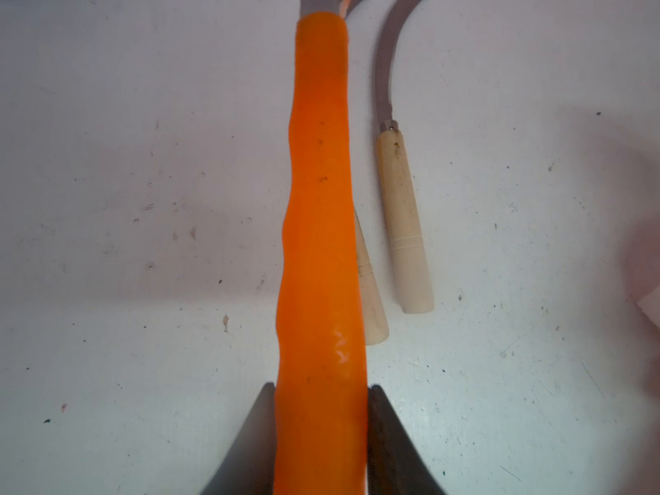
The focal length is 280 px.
A string stretched from the point at (604,180) to the point at (476,188) would measure 13.0 centimeters.
Relative to the camera, the point at (525,379) sits at a depth of 23.2 centimeters.
The point at (107,270) has a depth from the camera of 18.0 centimeters.
By my estimate, the point at (604,180) is 26.3 centimeters from the camera.
The point at (476,188) sits 23.8 centimeters from the camera.
The point at (623,247) lies at roughly 26.0 centimeters from the camera.
Looking through the camera, the point at (244,47) is about 21.0 centimeters away.
The point at (207,430) lies at roughly 18.4 centimeters from the camera.
